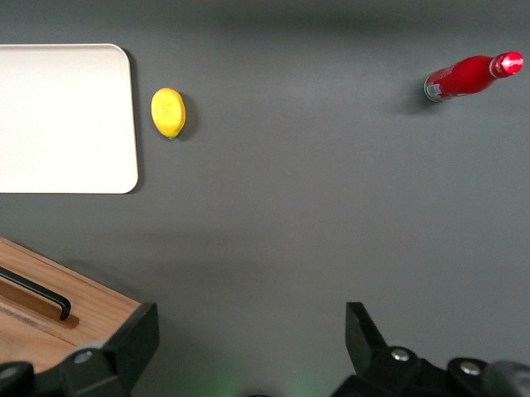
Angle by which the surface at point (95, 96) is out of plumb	90°
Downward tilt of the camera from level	79°
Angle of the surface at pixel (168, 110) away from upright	88°
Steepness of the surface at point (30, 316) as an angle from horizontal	90°
